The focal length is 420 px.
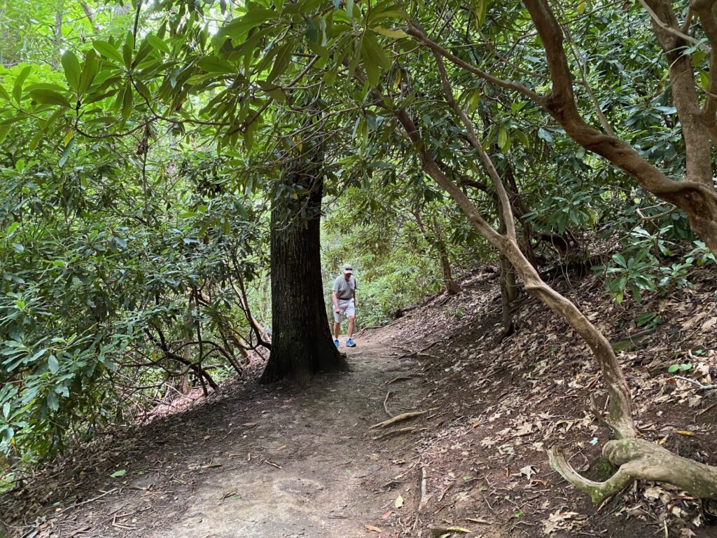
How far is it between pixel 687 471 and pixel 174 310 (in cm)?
418

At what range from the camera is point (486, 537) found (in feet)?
7.41

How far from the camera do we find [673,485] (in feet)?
5.89

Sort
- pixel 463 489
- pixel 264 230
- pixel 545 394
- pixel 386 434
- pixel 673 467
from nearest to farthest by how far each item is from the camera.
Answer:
pixel 673 467 → pixel 463 489 → pixel 545 394 → pixel 386 434 → pixel 264 230

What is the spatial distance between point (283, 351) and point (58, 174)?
3.14 metres

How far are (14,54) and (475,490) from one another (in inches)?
303

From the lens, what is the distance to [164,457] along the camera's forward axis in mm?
3953

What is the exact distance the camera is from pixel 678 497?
1.84 metres

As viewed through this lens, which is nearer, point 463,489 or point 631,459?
point 631,459

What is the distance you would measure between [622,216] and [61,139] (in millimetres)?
4767

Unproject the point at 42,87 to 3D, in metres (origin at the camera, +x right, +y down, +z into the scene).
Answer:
(-1.24, -0.71, 1.64)

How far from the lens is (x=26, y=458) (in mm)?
4164

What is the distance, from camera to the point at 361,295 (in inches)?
525

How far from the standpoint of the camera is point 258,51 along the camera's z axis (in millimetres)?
1697

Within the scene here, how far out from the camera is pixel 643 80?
146 inches

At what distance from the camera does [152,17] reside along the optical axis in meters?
5.32

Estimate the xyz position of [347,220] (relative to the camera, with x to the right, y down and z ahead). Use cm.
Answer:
(-23, -104, 891)

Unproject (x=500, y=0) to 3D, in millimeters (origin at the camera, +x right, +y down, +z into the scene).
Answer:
(1133, -2136, 3326)

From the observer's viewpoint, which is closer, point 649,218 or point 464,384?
point 649,218

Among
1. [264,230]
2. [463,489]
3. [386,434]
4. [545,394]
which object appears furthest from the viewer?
[264,230]

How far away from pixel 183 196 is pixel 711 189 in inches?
221

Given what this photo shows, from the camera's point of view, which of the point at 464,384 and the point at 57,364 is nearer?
the point at 57,364

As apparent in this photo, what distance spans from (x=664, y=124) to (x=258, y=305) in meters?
11.0
